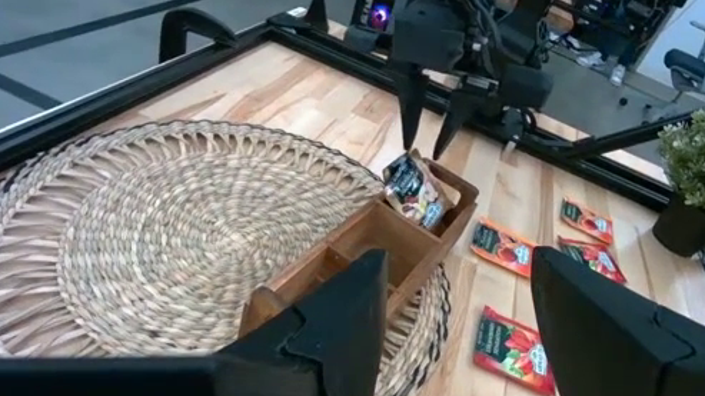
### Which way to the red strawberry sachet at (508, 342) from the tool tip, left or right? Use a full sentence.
Horizontally, the red strawberry sachet at (508, 342) is offset from the gripper to the right.

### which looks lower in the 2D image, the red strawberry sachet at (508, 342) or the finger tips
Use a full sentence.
The red strawberry sachet at (508, 342) is lower in the 2D image.

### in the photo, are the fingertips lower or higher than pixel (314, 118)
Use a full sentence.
In the photo, the fingertips appear lower than pixel (314, 118).

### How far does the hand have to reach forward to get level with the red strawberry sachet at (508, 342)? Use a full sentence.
The remaining forward travel before the fingers are even with the red strawberry sachet at (508, 342) is 0.246 m.

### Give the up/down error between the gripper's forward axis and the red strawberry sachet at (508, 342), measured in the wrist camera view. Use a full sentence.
The TCP, moving up or down in the tool frame to center on the red strawberry sachet at (508, 342), needs to go 0.214 m down.

